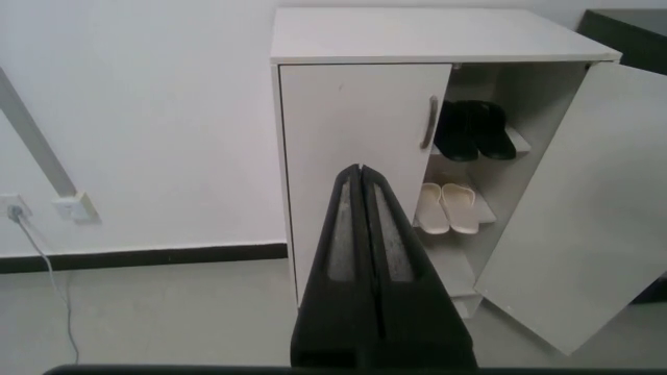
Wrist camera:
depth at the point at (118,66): 67.6 cm
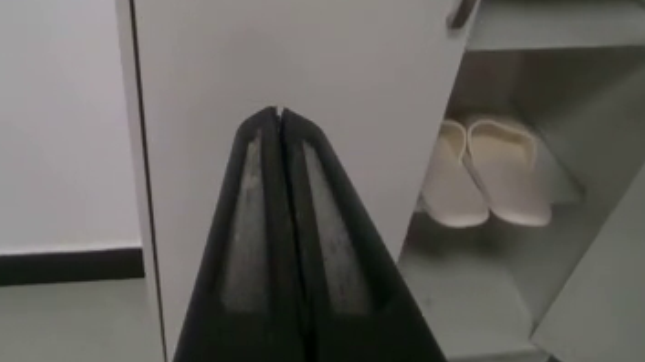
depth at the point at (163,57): 38.3 cm
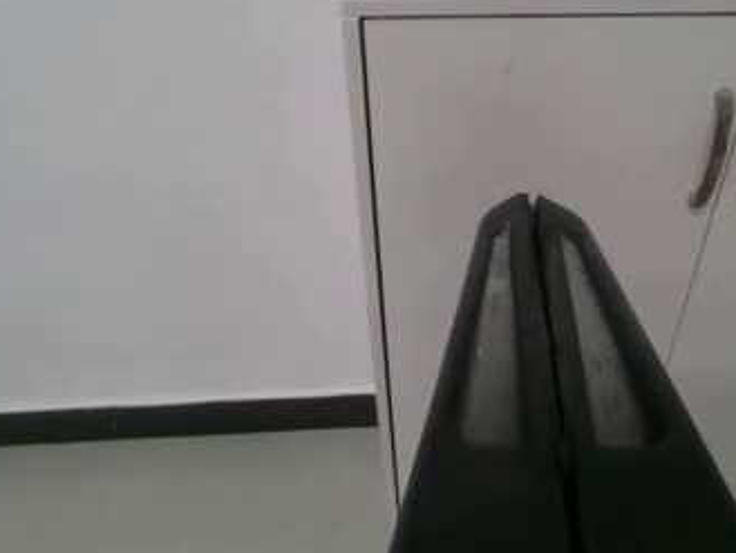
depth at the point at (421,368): 58.1 cm
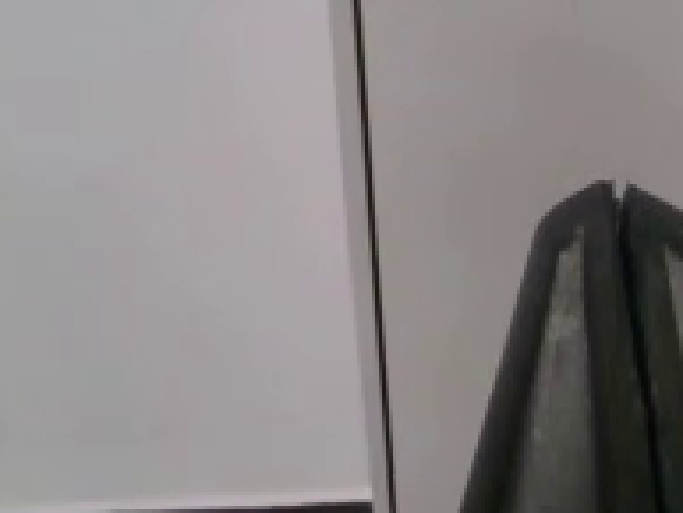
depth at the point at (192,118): 77.8 cm
